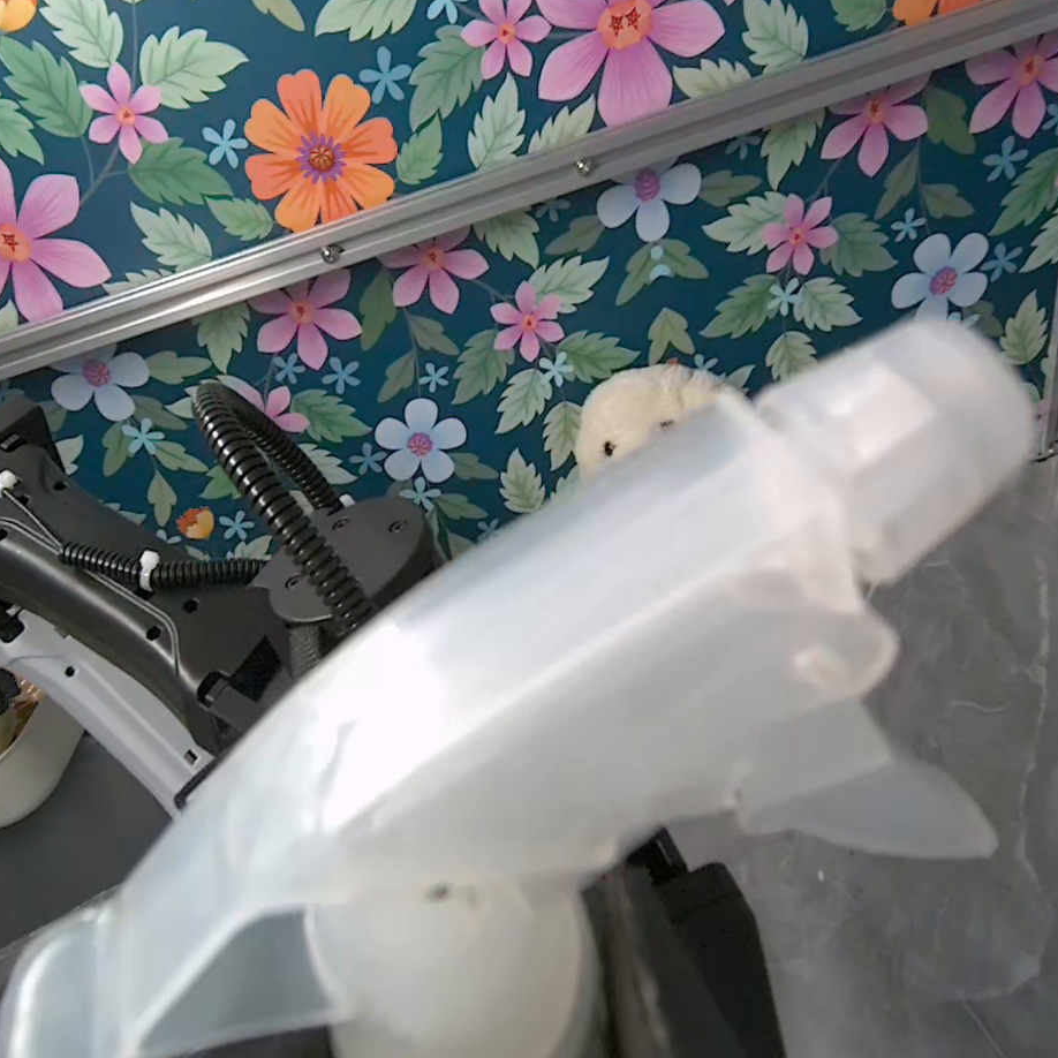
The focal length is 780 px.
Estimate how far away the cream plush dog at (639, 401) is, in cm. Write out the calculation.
Physical size ≈ 11.3 cm
Edges: (576, 440), (694, 369)
Size in pixels = √((694 - 576)² + (440 - 369)²) = 138 px
Distance from the camera = focal length × physical size / size in pixels = 780 × 11.3 / 138 = 63.9 cm
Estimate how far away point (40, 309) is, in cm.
64.7
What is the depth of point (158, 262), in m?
0.635
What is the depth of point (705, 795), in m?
0.067
